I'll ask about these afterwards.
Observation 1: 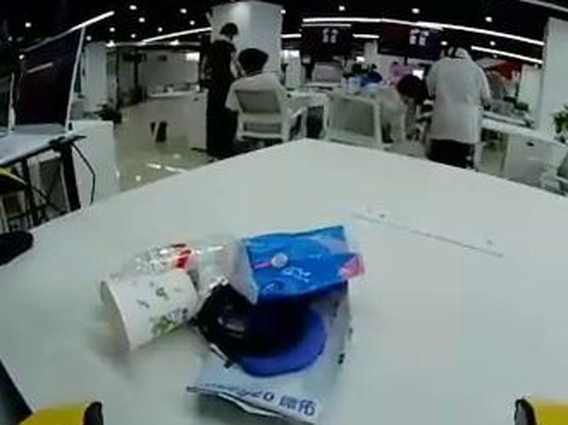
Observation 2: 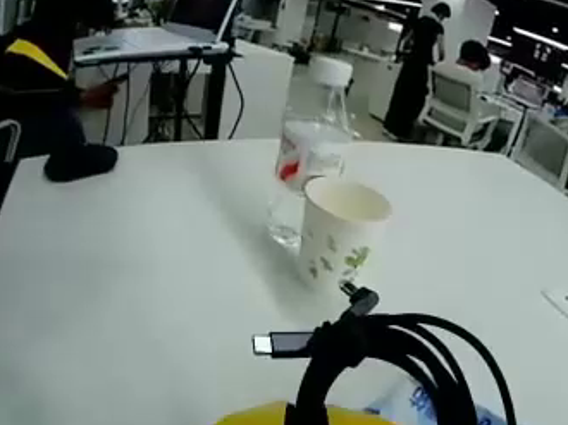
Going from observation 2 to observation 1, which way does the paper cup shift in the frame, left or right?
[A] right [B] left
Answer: B
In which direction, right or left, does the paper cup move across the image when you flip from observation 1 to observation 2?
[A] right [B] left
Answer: A
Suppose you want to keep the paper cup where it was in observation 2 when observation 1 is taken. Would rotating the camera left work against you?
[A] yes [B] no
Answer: B
